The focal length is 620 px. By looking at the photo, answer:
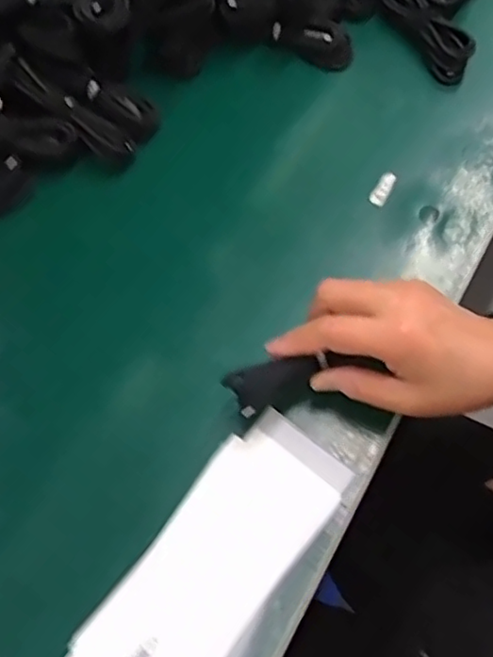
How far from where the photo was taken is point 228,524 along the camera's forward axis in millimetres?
399

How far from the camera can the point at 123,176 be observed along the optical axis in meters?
0.511

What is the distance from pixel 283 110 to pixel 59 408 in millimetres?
302

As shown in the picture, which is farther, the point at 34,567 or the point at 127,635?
the point at 34,567

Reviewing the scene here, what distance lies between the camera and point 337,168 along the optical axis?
0.475 metres

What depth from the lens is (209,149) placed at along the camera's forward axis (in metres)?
0.502

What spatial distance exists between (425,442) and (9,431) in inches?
12.19

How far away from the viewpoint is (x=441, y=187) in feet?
1.511

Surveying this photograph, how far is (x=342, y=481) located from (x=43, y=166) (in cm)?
32.5

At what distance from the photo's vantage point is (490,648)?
0.248 meters

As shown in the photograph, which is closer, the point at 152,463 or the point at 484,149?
the point at 484,149

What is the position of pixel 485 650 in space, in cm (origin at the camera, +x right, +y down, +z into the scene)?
(9.5, 12.7, 24.9)

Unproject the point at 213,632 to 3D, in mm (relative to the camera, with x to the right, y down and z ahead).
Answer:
(-18, 176, 375)

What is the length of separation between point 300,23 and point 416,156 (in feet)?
0.520

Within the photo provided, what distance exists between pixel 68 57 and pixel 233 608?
418 millimetres

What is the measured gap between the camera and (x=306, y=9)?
50.7 centimetres

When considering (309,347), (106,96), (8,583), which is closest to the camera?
(309,347)

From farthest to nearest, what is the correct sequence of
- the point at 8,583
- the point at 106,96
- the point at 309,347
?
the point at 106,96, the point at 8,583, the point at 309,347

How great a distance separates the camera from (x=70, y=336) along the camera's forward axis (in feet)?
1.719

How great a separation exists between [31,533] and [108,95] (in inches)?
13.34

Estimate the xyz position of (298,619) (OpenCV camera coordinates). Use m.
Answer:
(0.032, 0.172, 0.378)

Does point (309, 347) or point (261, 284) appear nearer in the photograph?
point (309, 347)

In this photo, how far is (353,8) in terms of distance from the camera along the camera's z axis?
522 mm
